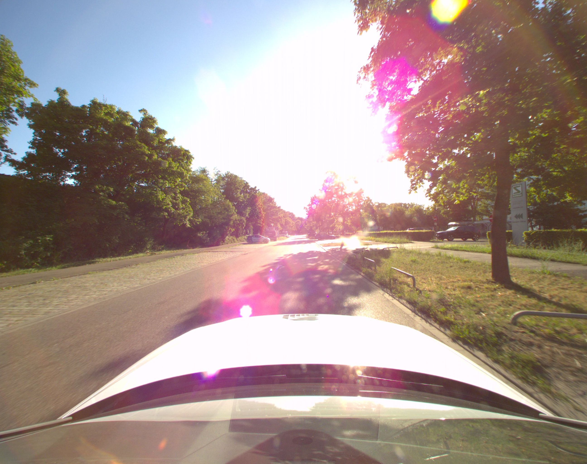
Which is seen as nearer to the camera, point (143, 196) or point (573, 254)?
point (573, 254)

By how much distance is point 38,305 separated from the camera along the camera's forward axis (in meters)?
5.41

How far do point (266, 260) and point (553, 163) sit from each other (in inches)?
742

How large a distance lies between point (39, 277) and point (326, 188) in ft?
75.5

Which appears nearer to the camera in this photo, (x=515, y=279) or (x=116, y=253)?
(x=515, y=279)

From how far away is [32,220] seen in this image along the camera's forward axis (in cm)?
1143

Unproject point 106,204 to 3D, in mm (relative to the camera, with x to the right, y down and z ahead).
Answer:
(-11599, -1545, 13341)

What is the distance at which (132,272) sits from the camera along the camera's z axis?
1021cm

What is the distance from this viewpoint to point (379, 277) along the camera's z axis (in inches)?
256

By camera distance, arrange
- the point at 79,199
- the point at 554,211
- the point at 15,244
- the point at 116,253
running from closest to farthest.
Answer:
1. the point at 15,244
2. the point at 79,199
3. the point at 116,253
4. the point at 554,211

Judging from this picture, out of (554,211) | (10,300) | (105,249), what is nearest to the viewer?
(10,300)

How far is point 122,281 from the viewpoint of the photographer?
819 centimetres

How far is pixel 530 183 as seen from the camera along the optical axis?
44.9 feet

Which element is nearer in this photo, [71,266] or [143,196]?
[71,266]

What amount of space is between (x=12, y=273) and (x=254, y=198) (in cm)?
4941

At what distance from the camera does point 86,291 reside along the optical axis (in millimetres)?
6735

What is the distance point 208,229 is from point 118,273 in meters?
22.2

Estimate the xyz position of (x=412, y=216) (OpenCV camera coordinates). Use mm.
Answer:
(30314, -3733, 58222)

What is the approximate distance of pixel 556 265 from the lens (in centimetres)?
746

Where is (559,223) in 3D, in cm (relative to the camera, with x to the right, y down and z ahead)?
(2978, -77, 2493)

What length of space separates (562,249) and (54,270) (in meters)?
23.6

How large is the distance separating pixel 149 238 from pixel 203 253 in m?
4.86

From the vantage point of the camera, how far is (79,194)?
1344 cm
